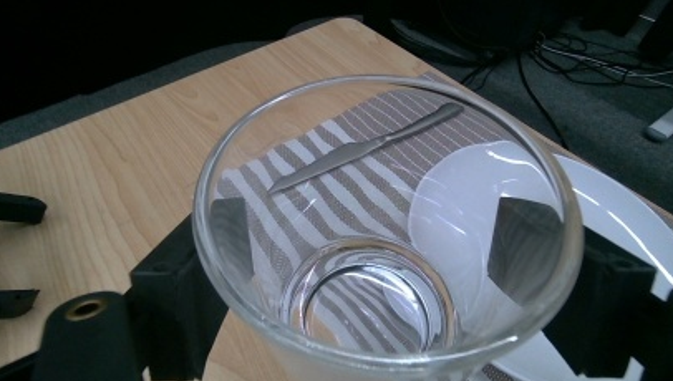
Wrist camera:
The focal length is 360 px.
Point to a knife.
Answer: (370, 146)
